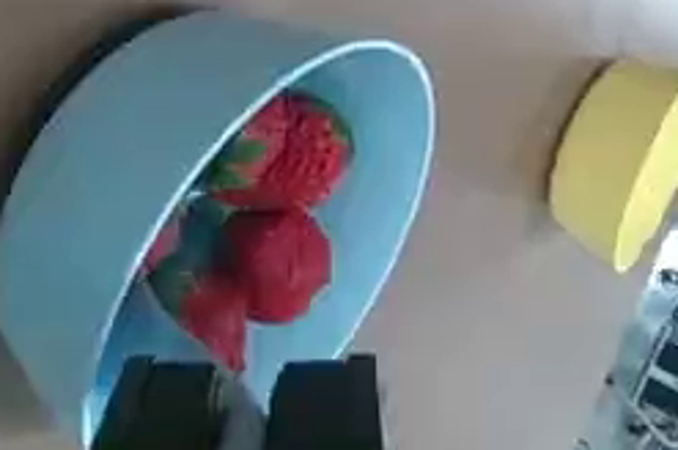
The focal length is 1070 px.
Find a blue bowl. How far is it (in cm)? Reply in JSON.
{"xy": [119, 157], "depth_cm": 20.2}
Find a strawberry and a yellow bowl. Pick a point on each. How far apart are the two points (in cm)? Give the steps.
Strawberry: pixel (275, 253), depth ≈ 26.0 cm
Yellow bowl: pixel (635, 124), depth ≈ 52.7 cm
Difference across the image ≈ 16.9 cm
Depth difference = 52.7 - 26.0 = 26.7 cm
Total distance = √(difference across the image² + depth difference²) = √(16.9² + 26.7²) = 31.6 cm
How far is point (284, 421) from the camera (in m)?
0.131
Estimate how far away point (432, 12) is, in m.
0.367
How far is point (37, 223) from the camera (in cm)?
20.9
